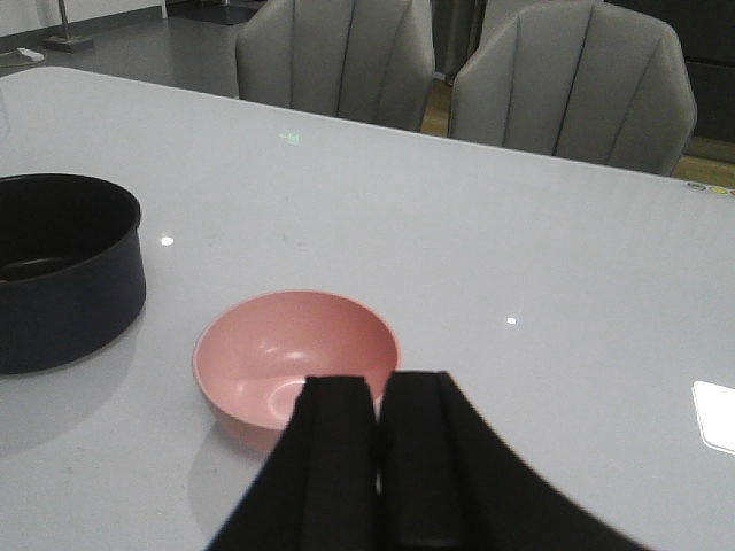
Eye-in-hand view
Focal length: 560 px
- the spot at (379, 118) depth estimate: 1.383 m.
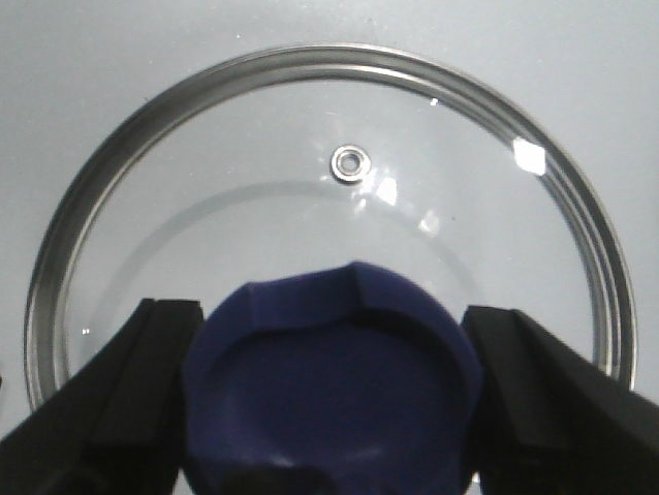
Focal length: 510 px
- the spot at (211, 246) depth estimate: 0.198 m.
